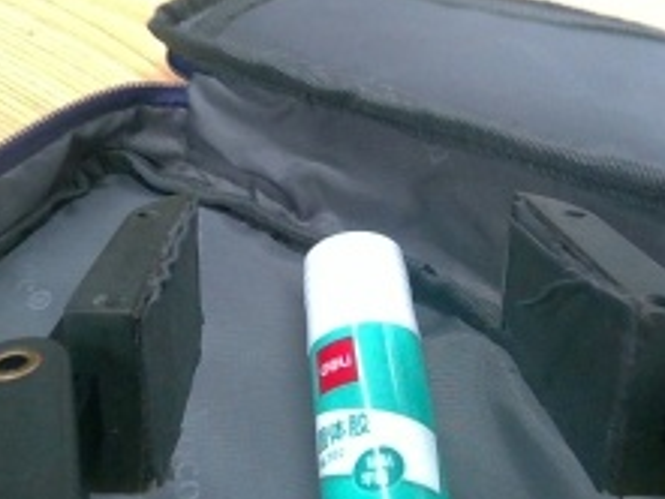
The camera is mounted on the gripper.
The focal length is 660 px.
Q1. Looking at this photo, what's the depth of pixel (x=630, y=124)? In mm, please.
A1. 155 millimetres

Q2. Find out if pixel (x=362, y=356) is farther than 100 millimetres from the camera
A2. Yes

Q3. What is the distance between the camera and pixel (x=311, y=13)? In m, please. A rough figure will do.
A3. 0.22 metres

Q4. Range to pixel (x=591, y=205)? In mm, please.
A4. 150 millimetres

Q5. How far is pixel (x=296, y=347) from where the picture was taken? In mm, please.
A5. 168 millimetres

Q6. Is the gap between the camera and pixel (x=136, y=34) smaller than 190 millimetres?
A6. No

